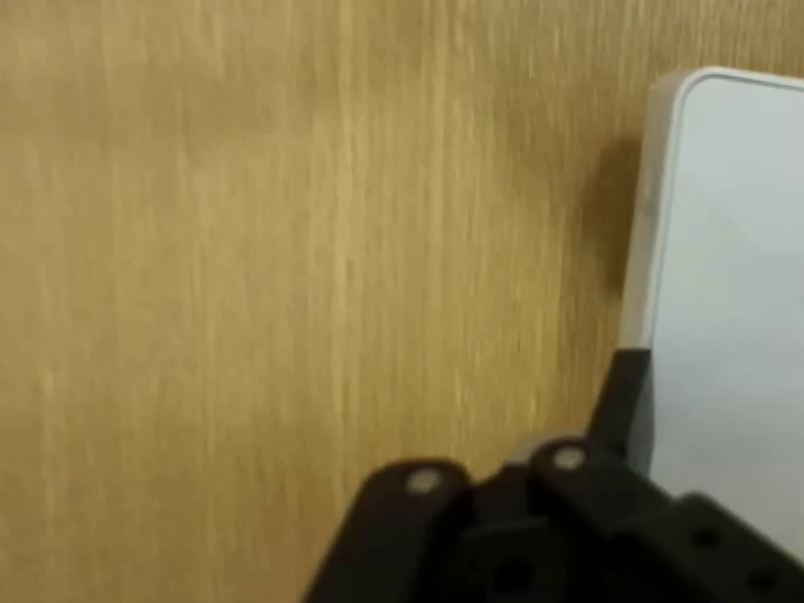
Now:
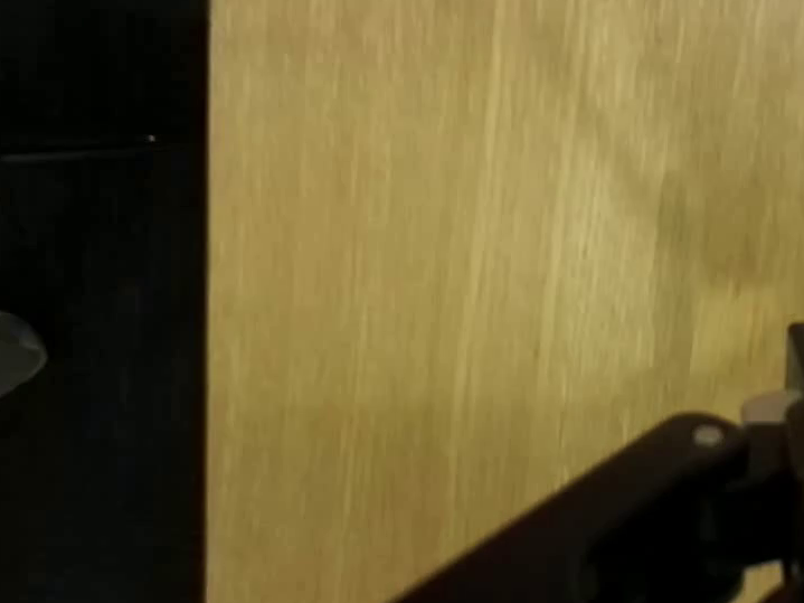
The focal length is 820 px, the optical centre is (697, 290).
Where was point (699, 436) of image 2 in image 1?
on the gripper
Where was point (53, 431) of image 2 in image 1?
out of view
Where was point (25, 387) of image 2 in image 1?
out of view
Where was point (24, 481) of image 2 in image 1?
out of view
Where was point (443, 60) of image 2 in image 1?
out of view
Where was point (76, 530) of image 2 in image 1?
out of view
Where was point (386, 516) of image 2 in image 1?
out of view
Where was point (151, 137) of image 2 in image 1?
out of view
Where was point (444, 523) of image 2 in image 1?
out of view
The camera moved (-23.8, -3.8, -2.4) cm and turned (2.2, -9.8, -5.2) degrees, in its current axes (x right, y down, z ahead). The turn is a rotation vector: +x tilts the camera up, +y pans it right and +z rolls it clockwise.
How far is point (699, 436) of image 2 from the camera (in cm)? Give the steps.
Match in image 1: it moves with the camera, so can't triangulate
Depth by eye ≈ 11.9 cm
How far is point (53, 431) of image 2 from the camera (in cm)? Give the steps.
Match in image 1: out of view, so can't triangulate
Depth by eye ≈ 102.7 cm
